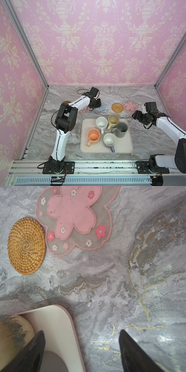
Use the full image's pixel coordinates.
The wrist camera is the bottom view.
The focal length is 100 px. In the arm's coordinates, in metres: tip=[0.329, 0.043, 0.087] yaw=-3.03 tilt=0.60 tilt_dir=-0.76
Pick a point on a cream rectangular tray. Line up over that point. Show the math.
Cream rectangular tray: pixel (57, 319)
Going straight down, the gripper lands at: (99, 310)
Offset right in the picture: about -0.078 m
Offset up in the picture: about -0.025 m
Picture right, in the arm's axes = (cos(yaw), sin(yaw)) = (cos(-3.03), sin(-3.03)) = (-0.994, -0.111)
Picture up, in the arm's axes = (-sin(yaw), cos(yaw)) = (0.111, -0.994)
Move = offset right * picture right + offset up * picture up = -0.078 * (-0.994, -0.111) + (-0.025) * (0.111, -0.994) = (0.075, 0.034) m
New position = tip + move = (0.329, 0.043) + (0.075, 0.034) = (0.404, 0.077) m
Distance to move = sqrt(0.075^2 + 0.034^2) = 0.082 m
Lined up already (within 0.02 m)? 0.082 >= 0.02, so no
